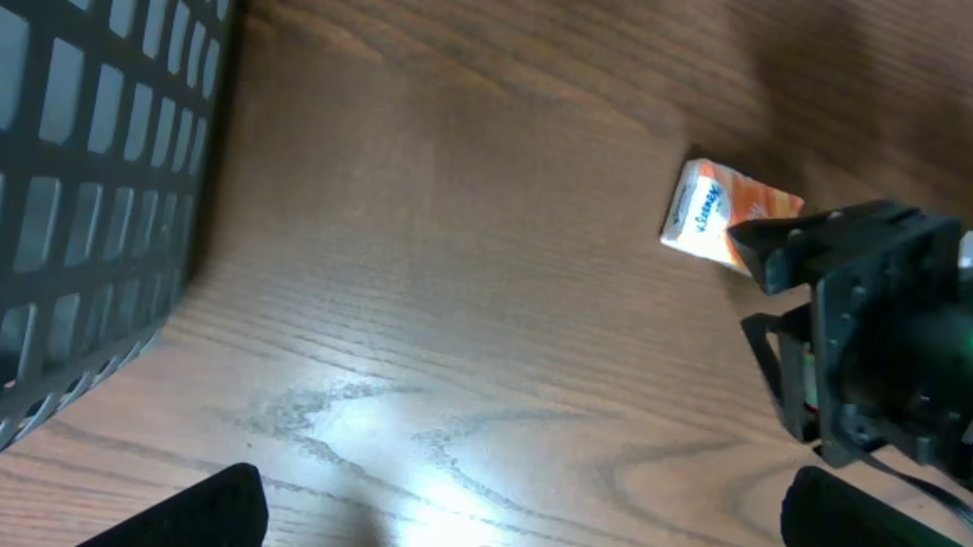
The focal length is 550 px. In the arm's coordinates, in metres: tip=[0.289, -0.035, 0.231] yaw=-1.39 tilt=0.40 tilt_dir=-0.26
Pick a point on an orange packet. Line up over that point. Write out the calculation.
Orange packet: pixel (721, 199)
Going straight down, the gripper lands at: (447, 320)
Gap right in the image ≈ 0.153 m
Gap up in the image ≈ 0.073 m
Image right, in the arm's axes = (cos(yaw), sin(yaw)) = (cos(-1.39), sin(-1.39)) = (0.180, -0.984)
Image up, in the arm's axes = (-sin(yaw), cos(yaw)) = (0.984, 0.180)
Move = gap right * image right + gap up * image up = 0.153 * (0.180, -0.984) + 0.073 * (0.984, 0.180) = (0.099, -0.137) m
Goal = tip + move = (0.289, -0.035) + (0.099, -0.137) = (0.388, -0.172) m
Distance to move = sqrt(0.099^2 + (-0.137)^2) = 0.169 m
Lined up before moving (within 0.02 m)? 0.169 >= 0.02, so no
